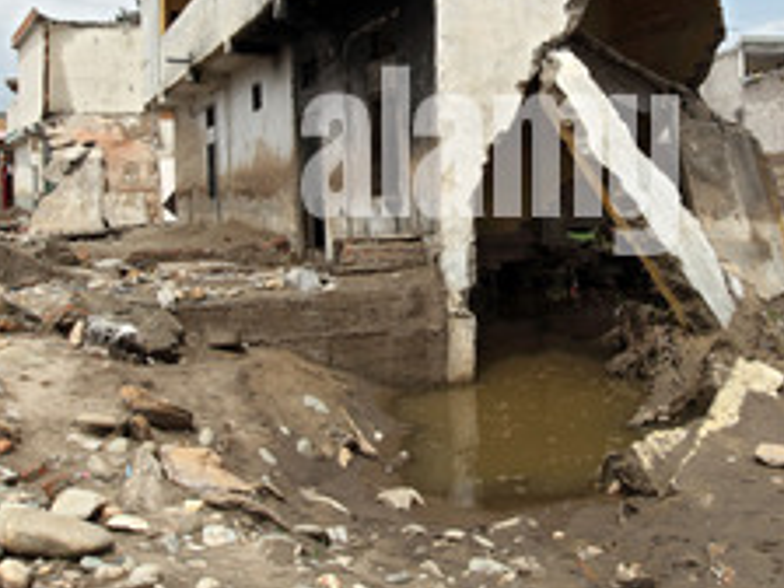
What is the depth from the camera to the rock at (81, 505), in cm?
432.0
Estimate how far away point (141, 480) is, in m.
4.695
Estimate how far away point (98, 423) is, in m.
5.301
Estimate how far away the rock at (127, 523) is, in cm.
427.7
